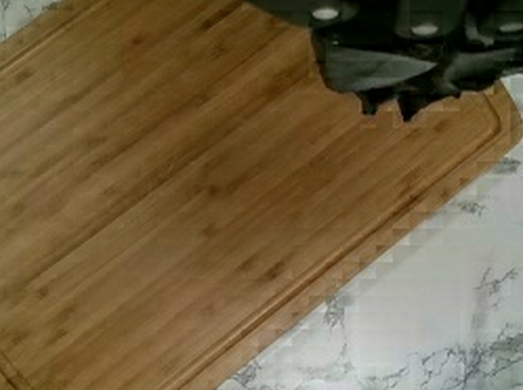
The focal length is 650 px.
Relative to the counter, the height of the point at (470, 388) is 0 mm.
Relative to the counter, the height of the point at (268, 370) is 0 mm.
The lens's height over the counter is 459 mm.
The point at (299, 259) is 15 mm above the counter.
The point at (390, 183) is 18 mm above the counter.
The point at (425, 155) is 18 mm above the counter.
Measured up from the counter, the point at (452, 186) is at 17 mm.
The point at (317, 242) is 16 mm above the counter.
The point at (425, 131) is 18 mm above the counter.
